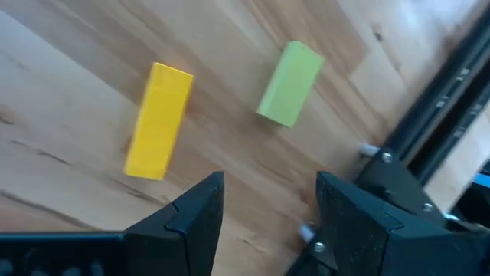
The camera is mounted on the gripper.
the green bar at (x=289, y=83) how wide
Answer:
3.2 cm
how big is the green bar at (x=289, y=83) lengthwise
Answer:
6.3 cm end to end.
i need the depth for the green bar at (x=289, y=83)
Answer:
Roughly 19.2 cm.
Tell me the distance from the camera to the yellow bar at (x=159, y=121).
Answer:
Its depth is about 16.2 cm.
